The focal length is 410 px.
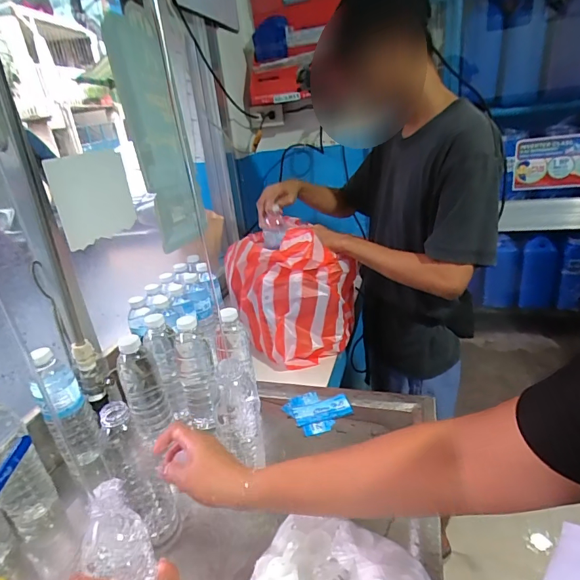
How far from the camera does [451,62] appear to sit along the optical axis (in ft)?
6.21

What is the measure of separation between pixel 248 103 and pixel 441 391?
3.483 feet

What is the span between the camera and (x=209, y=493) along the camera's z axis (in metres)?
0.42

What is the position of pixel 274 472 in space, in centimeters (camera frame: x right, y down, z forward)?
(-1.6, 19.1, 42.7)

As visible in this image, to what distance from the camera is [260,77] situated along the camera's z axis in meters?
1.31

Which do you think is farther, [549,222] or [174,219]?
[549,222]

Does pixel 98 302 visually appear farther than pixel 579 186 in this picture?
No

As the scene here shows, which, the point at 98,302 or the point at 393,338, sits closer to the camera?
the point at 98,302

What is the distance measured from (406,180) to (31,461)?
83.8cm

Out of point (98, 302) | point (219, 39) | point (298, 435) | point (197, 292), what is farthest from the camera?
point (219, 39)

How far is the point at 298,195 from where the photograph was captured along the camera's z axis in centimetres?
103.1

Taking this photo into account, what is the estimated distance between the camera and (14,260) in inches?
27.30

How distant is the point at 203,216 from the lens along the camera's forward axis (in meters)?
1.26

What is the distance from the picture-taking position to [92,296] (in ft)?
2.67

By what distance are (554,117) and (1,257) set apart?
2.45 meters

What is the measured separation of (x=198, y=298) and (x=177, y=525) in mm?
497

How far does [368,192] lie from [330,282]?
345 millimetres

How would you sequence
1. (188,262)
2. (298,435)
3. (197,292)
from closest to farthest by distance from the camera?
(298,435)
(197,292)
(188,262)

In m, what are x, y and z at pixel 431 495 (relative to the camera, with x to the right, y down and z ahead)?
(0.132, 0.192, 0.382)

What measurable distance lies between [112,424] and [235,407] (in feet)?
0.48

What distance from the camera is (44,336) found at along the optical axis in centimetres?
75.3

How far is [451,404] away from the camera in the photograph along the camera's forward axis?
3.455 feet

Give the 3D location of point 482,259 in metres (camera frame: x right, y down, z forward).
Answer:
(0.355, -0.056, 0.751)
